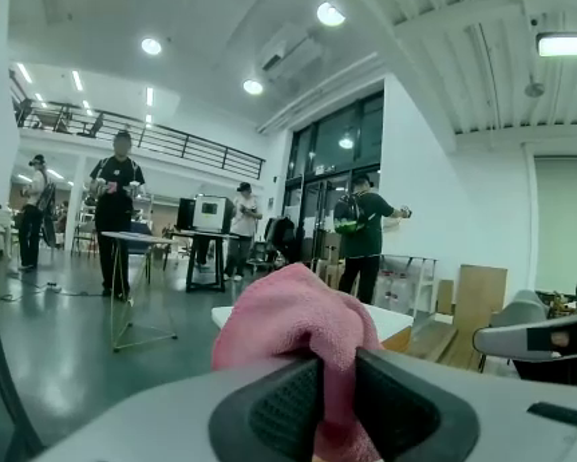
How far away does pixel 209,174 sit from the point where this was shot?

548.6 centimeters

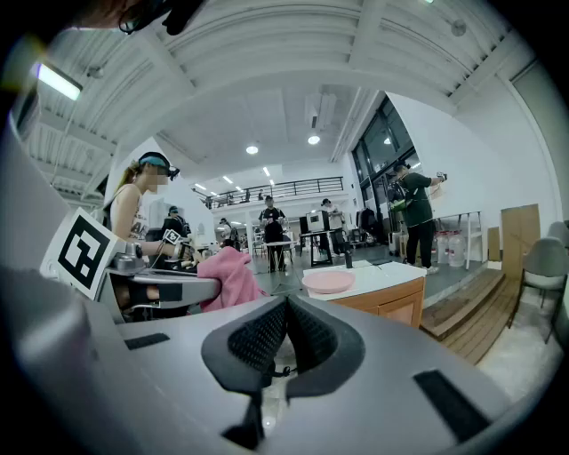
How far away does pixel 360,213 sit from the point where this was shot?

465.4 centimeters

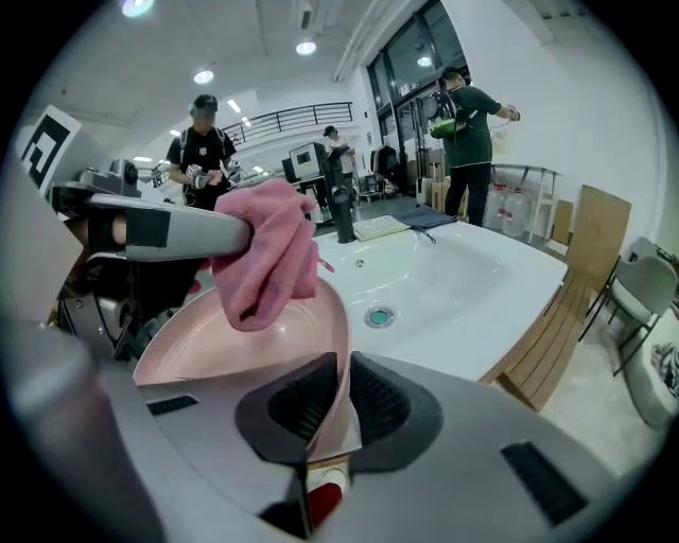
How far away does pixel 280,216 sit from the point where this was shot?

10.5 centimeters

